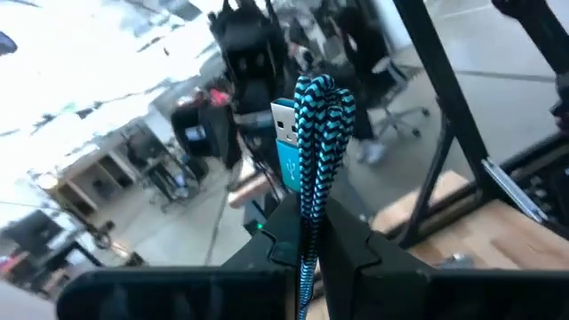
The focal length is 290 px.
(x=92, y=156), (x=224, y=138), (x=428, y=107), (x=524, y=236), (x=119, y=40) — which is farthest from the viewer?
(x=92, y=156)

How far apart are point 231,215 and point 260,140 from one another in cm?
396.7

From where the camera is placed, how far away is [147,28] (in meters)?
4.697

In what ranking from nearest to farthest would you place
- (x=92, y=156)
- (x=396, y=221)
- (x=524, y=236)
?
(x=524, y=236)
(x=396, y=221)
(x=92, y=156)

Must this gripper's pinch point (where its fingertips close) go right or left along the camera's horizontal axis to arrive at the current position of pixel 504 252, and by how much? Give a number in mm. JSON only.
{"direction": "right", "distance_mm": 428}

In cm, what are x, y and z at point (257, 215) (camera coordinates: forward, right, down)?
(207.5, -21.0, 38.2)

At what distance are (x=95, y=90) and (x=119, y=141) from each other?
98.1 cm

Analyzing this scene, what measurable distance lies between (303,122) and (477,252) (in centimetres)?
69.3

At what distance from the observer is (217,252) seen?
346.6 centimetres

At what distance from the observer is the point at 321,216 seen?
87mm

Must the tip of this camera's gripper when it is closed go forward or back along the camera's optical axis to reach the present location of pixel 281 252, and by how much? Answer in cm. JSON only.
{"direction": "back", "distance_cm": 4.5}

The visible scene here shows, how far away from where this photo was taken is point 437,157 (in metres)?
0.642

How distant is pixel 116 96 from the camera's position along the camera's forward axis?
4.890 meters

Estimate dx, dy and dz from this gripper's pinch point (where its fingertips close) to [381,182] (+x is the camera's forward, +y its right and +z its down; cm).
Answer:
(256.6, 87.7, 16.9)

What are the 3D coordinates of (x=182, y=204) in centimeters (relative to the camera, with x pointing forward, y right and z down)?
(580.1, -209.7, 85.6)

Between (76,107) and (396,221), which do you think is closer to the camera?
(396,221)

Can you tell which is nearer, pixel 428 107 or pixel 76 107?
pixel 428 107

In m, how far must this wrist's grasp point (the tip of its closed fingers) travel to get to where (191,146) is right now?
0.231

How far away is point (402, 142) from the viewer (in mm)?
3071

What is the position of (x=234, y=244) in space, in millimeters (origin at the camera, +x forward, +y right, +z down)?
(3367, -612, 965)

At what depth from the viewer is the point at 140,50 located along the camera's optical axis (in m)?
4.719

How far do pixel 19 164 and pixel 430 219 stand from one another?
18.871ft

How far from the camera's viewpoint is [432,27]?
1.743ft

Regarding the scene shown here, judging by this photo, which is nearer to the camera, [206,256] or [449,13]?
[206,256]

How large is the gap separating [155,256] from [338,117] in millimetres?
5137

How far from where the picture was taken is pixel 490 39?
3.878 metres

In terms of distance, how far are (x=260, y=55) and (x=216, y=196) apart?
16.514ft
